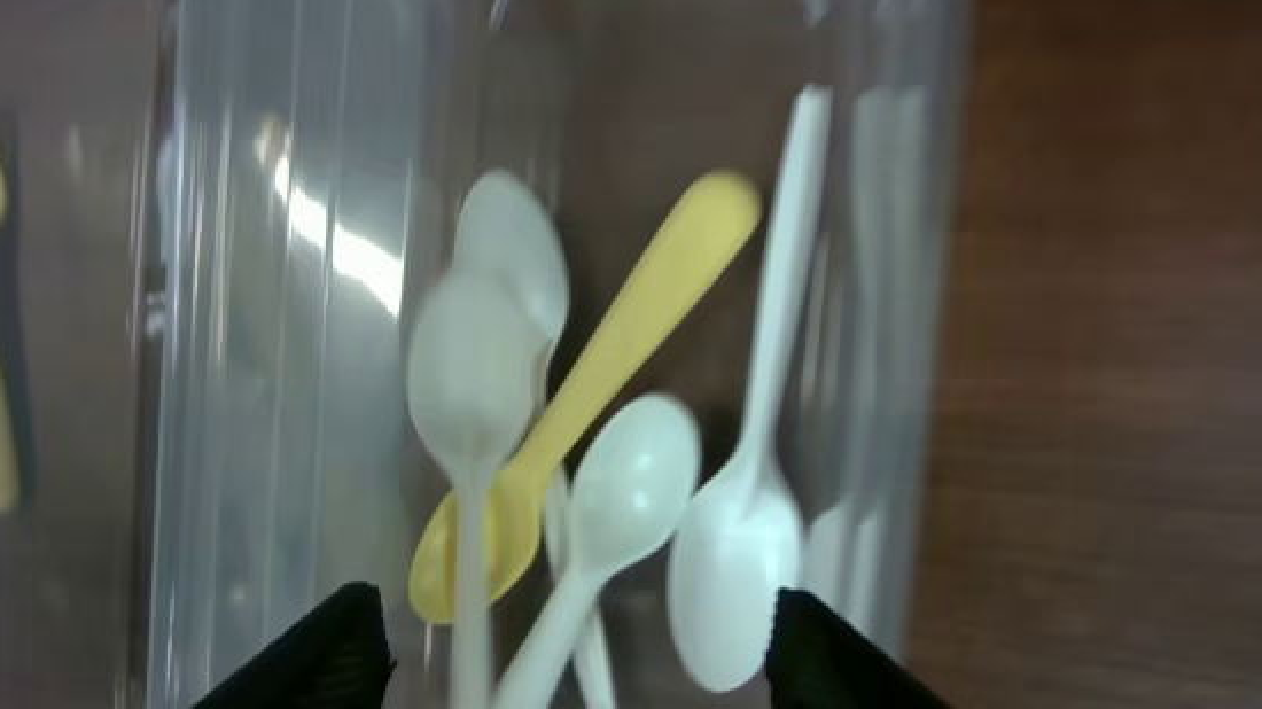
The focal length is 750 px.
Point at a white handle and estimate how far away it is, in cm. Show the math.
Pixel: (804, 154)
Edges: (757, 451), (815, 86)
Apparent span = √((815 − 757)² + (451 − 86)²) = 370 px
Real span ≈ 10.4 cm
Distance from the camera = focal length × real span ÷ apparent span = 750 × 10.4 ÷ 370 = 21.1 cm
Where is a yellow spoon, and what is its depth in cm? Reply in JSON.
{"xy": [712, 221], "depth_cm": 20.9}
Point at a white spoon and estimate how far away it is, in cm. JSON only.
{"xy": [641, 462], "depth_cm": 21.2}
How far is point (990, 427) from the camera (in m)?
0.20
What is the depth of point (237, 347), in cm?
25.8
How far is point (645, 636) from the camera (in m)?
0.23
